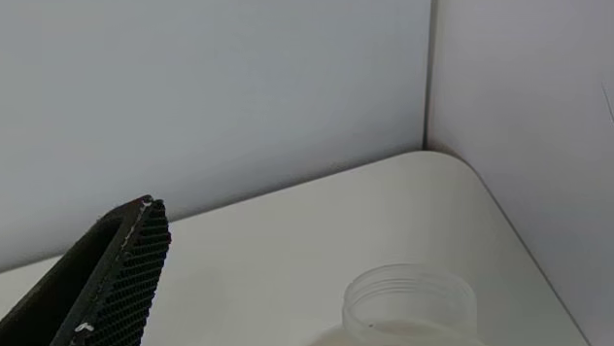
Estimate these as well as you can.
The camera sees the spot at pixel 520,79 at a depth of 238 millimetres.
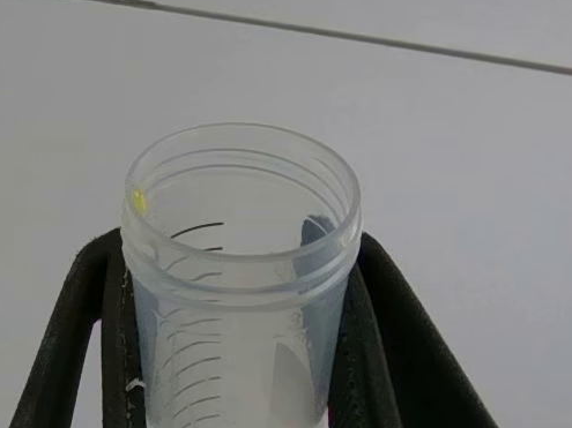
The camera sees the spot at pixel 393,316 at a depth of 145 millimetres.
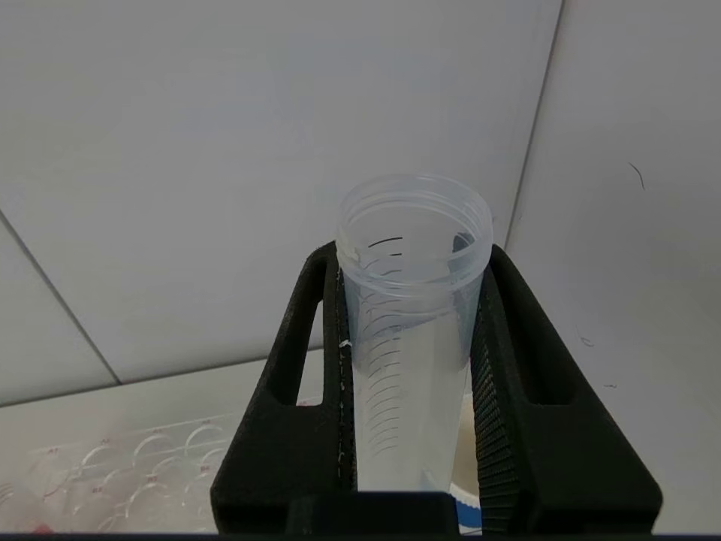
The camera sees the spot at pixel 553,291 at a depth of 410 millimetres.
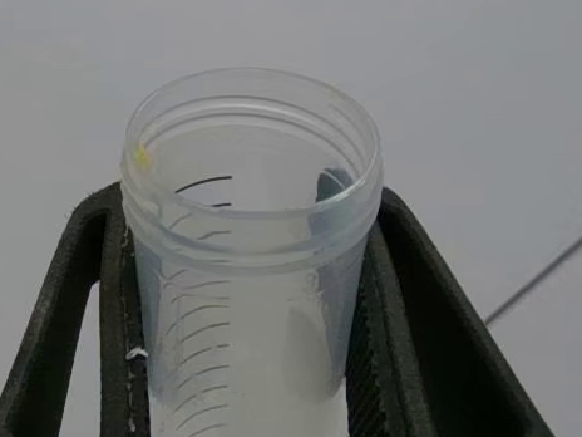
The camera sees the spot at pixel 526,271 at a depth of 387 millimetres.
